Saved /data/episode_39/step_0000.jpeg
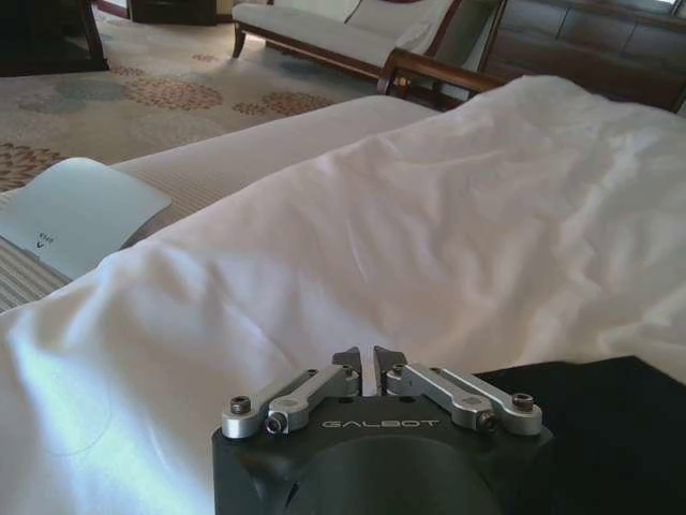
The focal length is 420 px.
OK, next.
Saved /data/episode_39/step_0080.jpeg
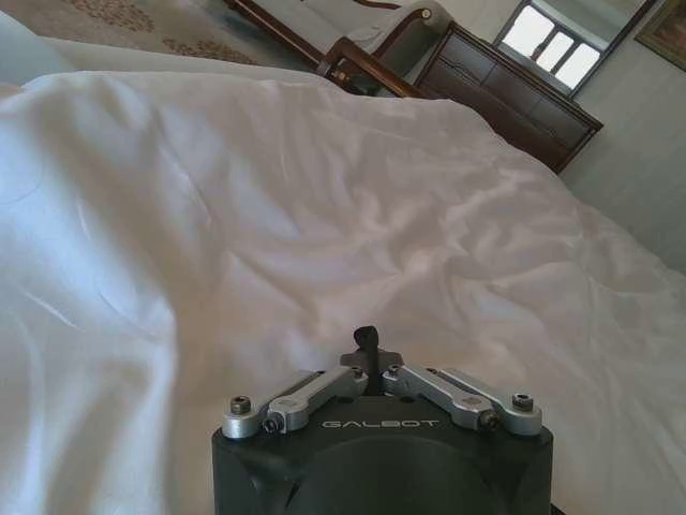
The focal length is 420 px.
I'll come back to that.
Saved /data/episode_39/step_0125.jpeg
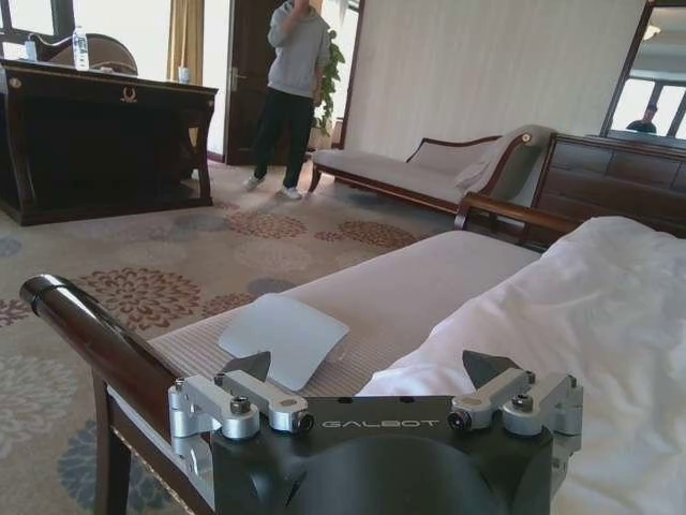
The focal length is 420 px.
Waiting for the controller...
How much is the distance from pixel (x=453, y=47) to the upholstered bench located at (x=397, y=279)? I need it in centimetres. approx. 316.3 cm
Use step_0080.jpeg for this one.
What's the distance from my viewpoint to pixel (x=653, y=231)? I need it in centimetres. approx. 301.1 cm
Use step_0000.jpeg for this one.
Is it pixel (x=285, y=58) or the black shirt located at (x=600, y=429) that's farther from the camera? pixel (x=285, y=58)
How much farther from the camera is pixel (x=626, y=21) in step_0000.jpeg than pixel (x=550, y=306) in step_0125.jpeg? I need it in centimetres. 162.9 cm
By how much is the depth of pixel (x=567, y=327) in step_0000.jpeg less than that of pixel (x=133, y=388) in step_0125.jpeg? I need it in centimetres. 14.0 cm
